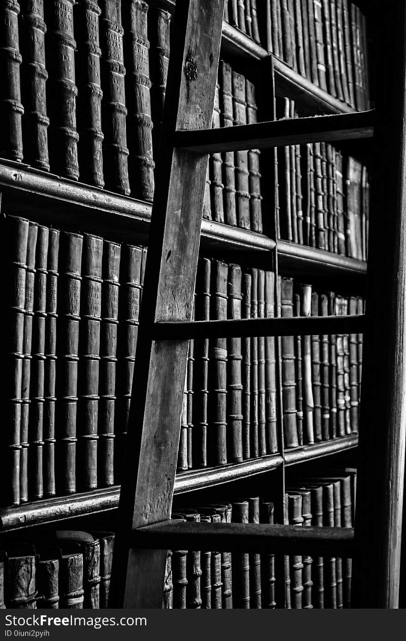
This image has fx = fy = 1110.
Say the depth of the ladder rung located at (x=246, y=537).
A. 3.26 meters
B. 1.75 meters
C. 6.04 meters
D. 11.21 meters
B

